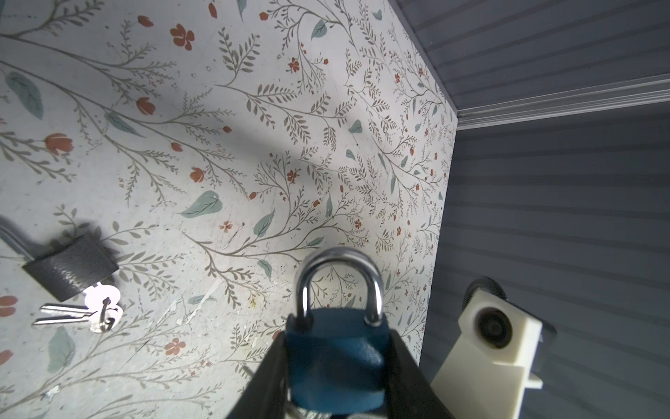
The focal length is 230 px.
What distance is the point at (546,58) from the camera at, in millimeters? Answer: Around 453 mm.
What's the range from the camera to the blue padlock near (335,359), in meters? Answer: About 0.078 m.
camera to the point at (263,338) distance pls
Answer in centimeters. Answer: Depth: 26.0 cm.
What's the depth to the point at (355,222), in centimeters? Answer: Close to 35.8 cm.
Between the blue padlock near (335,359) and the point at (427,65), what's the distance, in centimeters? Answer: 56.9 cm
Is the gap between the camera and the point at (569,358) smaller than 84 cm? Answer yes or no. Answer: yes
